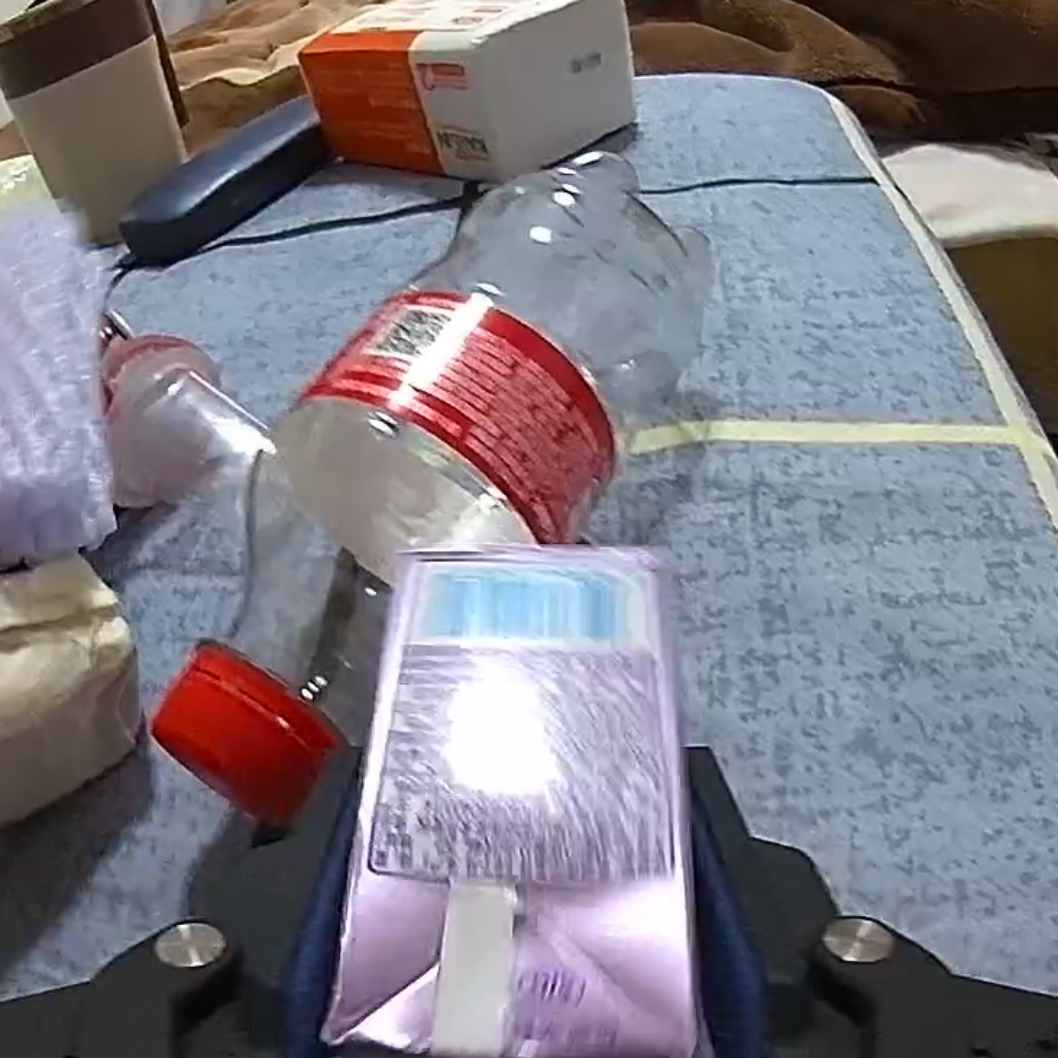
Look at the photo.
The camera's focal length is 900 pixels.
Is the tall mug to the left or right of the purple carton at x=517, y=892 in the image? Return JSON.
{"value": "left"}
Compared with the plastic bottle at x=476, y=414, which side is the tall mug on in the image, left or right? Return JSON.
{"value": "left"}
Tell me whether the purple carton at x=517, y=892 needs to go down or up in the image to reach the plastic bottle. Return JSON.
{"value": "up"}
